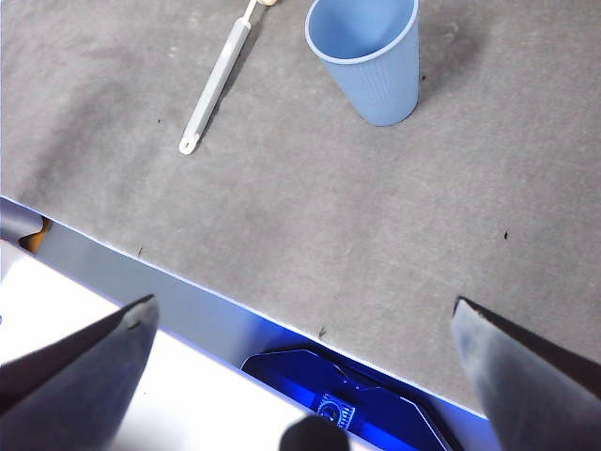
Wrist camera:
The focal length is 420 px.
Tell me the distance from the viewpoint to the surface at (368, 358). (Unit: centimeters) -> Looks like 32.9 cm.
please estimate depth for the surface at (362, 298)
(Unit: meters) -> Maybe 0.346 m.
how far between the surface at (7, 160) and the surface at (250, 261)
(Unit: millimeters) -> roughly 418 mm
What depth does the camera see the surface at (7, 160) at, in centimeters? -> Roughly 57.8 cm from the viewpoint.
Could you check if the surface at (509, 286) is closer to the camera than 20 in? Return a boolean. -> true
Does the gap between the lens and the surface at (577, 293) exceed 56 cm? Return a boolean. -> false
